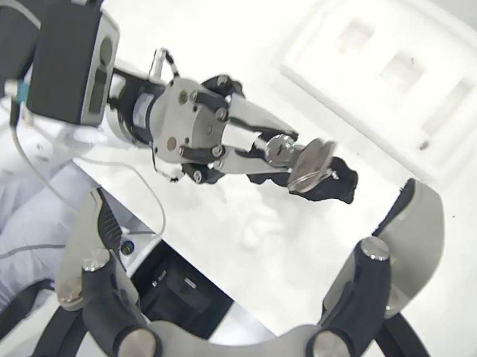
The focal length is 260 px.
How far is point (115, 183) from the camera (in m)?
0.53
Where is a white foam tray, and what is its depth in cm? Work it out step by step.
Position in the image: (404, 77)
Opposite edges: (358, 130), (447, 13)
Span in pixels = sqrt((447 - 358)^2 + (130 - 13)^2) = 147 px
Real span ≈ 22.0 cm
Depth = focal length * real span / span in pixels = 260 * 22.0 / 147 = 38.9 cm
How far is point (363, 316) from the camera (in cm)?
6.2
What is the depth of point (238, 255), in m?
0.47
